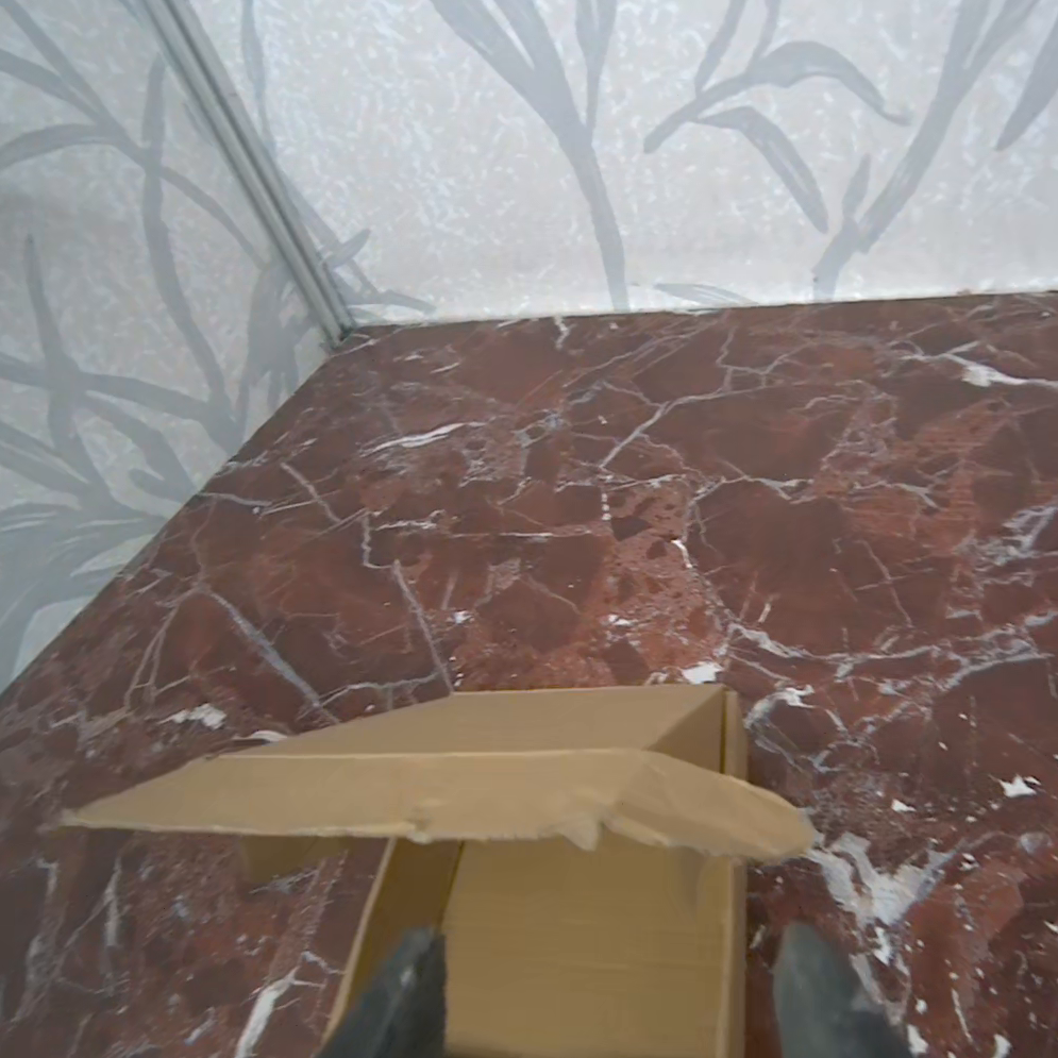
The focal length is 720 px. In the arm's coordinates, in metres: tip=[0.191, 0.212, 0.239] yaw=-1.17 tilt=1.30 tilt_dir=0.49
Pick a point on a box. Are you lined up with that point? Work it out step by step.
Box: pixel (567, 815)
Going straight down, the gripper lands: below the image
Offset right in the image ~ -0.020 m
Offset up in the image ~ 0.045 m
Image right, in the arm's axes = (cos(yaw), sin(yaw)) = (cos(-1.17), sin(-1.17)) = (0.390, -0.921)
Image up, in the arm's axes = (-sin(yaw), cos(yaw)) = (0.921, 0.390)
Move = offset right * image right + offset up * image up = -0.020 * (0.390, -0.921) + 0.045 * (0.921, 0.390) = (0.034, 0.036) m
Goal = tip + move = (0.191, 0.212) + (0.034, 0.036) = (0.225, 0.248) m
Length of the move = sqrt(0.034**2 + 0.036**2) = 0.050 m
Lined up (within 0.02 m)? 0.050 >= 0.02, so no
